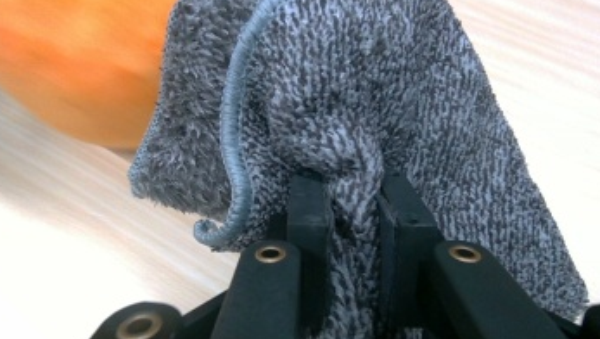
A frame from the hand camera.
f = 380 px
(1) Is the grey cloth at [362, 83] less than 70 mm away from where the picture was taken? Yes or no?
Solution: no
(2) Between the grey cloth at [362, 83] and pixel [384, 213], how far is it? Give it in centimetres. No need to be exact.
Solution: Estimated: 3 cm.
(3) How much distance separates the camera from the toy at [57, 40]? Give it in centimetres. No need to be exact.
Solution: 15 cm.
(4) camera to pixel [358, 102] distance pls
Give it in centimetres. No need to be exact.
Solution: Looks like 9 cm.
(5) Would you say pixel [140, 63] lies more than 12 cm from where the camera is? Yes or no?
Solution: yes
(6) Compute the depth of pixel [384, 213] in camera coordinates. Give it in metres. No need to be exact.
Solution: Roughly 0.08 m from the viewpoint.
